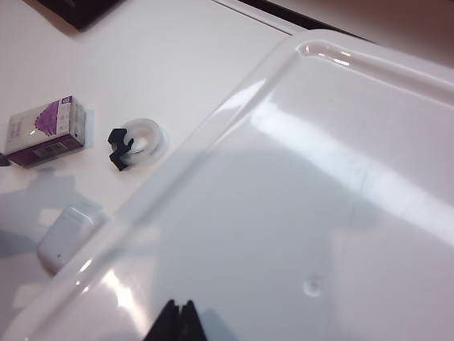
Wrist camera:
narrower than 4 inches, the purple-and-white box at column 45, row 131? Yes
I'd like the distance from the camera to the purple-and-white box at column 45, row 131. 14.7 inches
